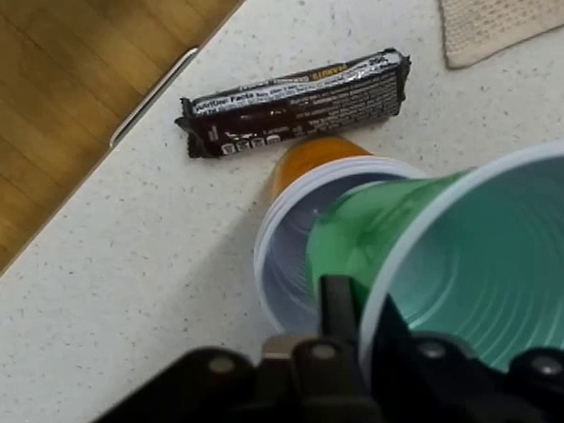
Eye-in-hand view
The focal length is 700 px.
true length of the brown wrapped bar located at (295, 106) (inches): 5
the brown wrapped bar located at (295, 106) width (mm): 34
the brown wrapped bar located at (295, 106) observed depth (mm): 373
